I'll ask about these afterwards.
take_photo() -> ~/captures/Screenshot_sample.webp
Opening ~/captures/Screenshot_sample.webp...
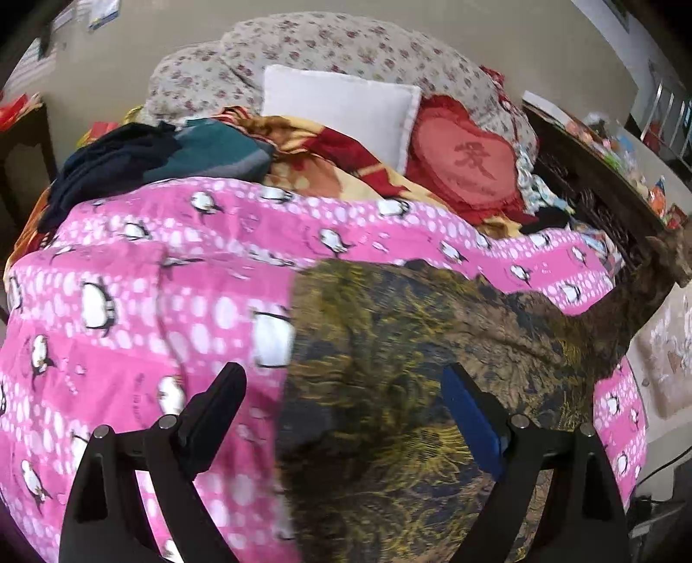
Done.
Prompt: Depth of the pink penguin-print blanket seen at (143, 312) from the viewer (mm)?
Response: 164 mm

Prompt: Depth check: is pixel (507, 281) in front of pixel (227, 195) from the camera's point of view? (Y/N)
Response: N

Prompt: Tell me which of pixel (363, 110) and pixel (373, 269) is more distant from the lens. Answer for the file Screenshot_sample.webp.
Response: Pixel (363, 110)

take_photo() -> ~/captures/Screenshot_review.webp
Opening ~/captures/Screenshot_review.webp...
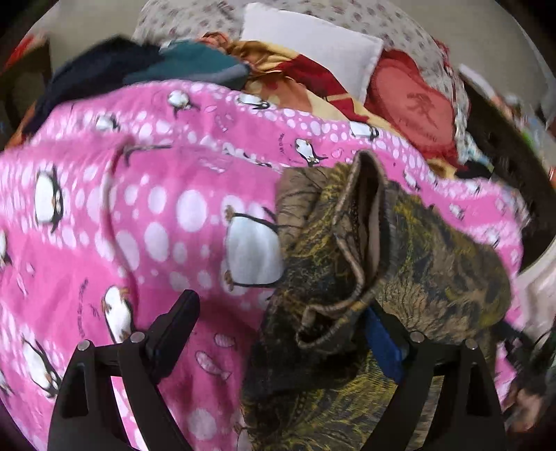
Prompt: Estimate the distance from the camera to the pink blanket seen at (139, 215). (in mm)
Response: 106 mm

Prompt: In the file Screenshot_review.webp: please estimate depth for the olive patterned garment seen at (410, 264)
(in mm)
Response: 122 mm

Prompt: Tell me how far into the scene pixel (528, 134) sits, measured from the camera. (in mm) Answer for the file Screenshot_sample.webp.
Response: 674 mm

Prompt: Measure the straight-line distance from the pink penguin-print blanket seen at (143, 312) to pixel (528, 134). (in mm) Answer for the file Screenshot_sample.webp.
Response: 1144 mm

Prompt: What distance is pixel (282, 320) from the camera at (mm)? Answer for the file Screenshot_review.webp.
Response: 99 mm

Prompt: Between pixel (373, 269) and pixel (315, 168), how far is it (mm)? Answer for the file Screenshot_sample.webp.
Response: 380 mm

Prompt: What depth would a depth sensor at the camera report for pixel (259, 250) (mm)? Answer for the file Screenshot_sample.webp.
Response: 305 mm

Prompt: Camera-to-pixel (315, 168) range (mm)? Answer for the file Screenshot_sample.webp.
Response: 499 mm

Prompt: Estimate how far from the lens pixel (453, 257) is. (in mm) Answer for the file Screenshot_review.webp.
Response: 134 mm

